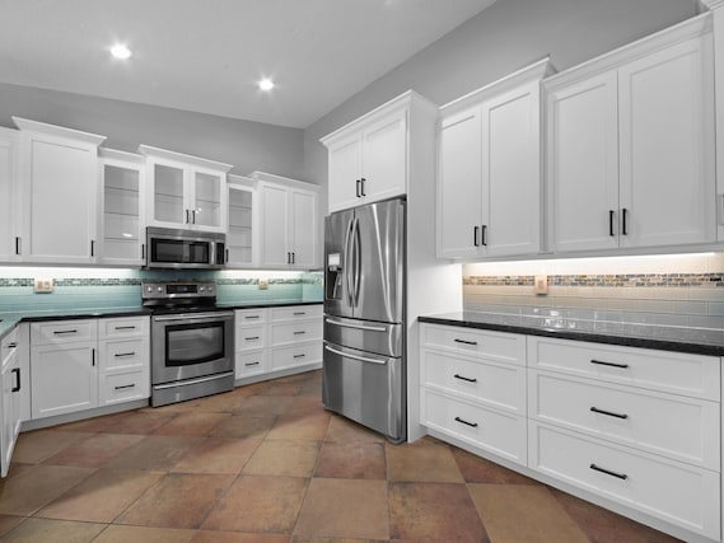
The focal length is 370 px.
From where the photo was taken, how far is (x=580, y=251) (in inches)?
84.3

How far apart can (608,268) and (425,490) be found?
1.70 metres

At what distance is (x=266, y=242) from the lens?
4.25m

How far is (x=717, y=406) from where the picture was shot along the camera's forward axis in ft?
4.91

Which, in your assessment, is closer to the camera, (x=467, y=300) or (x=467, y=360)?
(x=467, y=360)

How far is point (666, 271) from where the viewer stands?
210 centimetres

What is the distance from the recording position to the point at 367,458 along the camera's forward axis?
7.80 feet

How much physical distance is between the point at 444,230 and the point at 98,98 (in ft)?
11.8

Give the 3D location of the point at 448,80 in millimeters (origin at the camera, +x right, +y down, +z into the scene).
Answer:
(730, -1620, 3153)

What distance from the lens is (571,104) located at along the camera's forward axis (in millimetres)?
2154

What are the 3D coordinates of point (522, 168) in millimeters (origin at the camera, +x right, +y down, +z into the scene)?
(995, -642, 2325)

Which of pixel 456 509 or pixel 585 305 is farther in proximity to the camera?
pixel 585 305

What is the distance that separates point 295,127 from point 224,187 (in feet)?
4.90

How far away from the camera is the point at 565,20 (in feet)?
8.05

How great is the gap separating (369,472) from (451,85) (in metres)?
3.00

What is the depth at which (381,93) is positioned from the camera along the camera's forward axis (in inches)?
151

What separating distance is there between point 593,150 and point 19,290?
444 centimetres

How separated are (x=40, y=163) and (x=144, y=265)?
1108mm

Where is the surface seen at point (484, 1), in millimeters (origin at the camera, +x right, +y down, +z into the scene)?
(910, -2019, 2786)

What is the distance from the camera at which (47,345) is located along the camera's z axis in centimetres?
275

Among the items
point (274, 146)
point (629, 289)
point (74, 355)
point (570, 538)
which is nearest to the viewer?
point (570, 538)

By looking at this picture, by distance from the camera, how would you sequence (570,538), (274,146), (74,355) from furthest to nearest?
(274,146), (74,355), (570,538)

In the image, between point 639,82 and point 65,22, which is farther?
point 65,22
